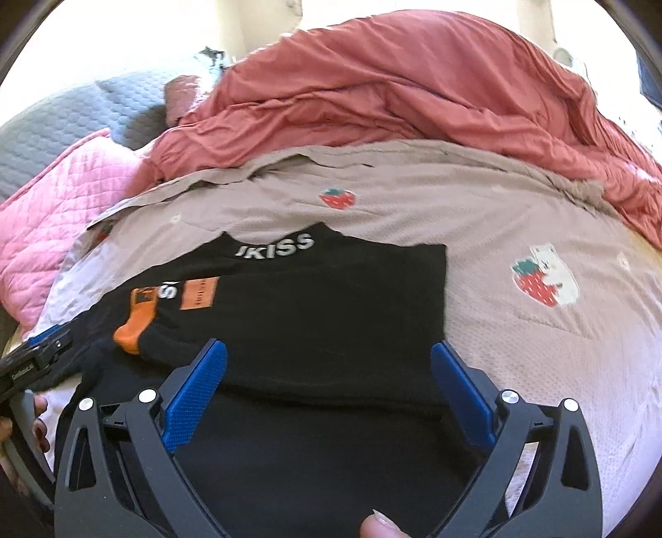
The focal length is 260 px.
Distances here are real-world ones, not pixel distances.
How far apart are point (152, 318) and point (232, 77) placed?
1.952 feet

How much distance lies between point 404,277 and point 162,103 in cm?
135.5

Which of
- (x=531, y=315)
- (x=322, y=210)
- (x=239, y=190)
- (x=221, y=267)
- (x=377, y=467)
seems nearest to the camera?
(x=377, y=467)

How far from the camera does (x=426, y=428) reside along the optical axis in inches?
5.48

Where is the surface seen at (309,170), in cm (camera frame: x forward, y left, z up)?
(44.4, 3.5, 18.8)

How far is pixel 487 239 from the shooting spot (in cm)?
26.7

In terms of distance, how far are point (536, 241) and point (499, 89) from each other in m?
0.396

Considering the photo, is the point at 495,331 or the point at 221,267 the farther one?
the point at 221,267

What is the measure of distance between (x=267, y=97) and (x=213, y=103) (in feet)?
0.692

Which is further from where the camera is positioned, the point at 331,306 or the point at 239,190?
the point at 239,190

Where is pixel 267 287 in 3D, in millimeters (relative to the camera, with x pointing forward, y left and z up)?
(255, 62, -15)

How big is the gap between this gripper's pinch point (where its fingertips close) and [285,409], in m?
0.078

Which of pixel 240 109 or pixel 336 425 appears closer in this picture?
pixel 336 425

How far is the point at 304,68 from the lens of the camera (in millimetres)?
411

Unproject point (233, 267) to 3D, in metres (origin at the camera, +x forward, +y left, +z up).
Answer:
(0.284, 0.112, 0.006)

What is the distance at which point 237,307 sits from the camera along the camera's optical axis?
0.237m

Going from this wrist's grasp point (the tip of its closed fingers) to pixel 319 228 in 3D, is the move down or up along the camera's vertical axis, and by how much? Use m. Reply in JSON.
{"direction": "up", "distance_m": 0.090}

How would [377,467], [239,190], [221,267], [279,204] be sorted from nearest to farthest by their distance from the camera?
[377,467]
[221,267]
[279,204]
[239,190]

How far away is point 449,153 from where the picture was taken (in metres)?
0.392

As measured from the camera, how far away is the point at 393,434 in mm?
140

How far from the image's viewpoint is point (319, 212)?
1.104 ft

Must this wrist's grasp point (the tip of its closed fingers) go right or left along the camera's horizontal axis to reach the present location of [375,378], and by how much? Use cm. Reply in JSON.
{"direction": "right", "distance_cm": 3.3}

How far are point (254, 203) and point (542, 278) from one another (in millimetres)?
415

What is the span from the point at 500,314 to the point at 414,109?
436mm

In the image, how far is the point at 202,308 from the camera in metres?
0.241

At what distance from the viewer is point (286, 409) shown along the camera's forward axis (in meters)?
0.162

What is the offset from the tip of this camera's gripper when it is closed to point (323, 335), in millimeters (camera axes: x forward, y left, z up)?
(78, 6, -16)
